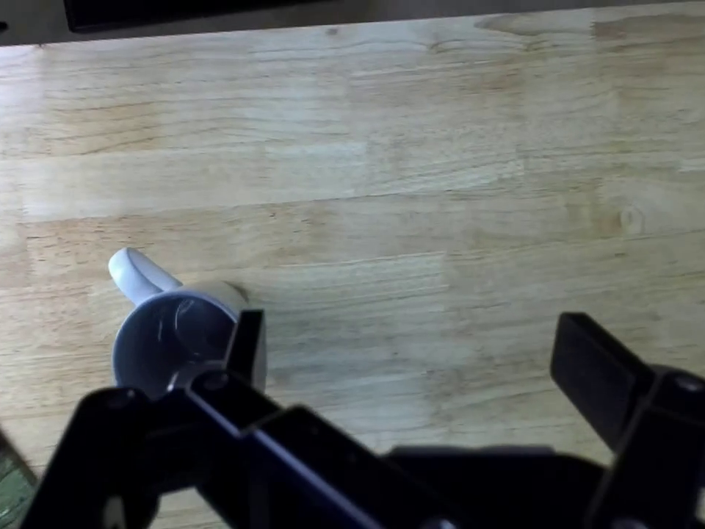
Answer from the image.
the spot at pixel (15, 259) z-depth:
42 cm
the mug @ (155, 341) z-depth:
38 cm
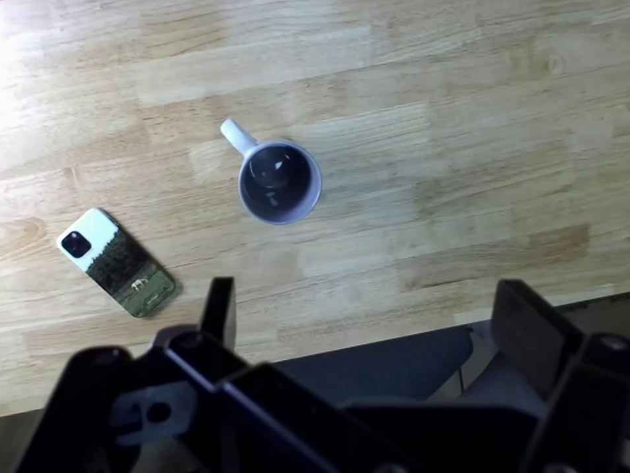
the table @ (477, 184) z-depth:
65 cm
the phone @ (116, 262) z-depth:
60 cm
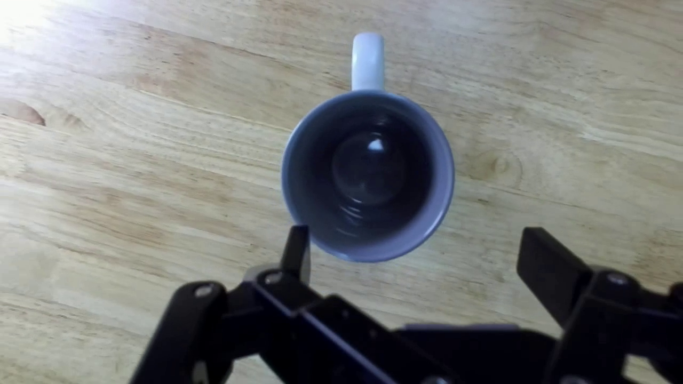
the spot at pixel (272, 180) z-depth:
32 cm
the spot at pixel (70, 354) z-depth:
36 cm
